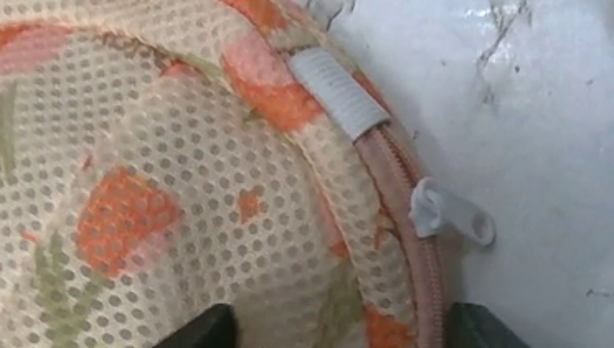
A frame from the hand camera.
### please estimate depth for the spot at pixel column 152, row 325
143 millimetres

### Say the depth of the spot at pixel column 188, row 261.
145 millimetres

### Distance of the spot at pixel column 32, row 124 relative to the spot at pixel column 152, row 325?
52 millimetres

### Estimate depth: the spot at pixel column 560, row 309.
142 millimetres

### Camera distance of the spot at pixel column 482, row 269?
150 millimetres

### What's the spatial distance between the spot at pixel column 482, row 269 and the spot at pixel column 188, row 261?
61 millimetres

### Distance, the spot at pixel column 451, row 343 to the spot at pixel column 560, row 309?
25 millimetres

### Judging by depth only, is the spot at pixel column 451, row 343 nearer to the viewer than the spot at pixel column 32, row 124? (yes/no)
Yes

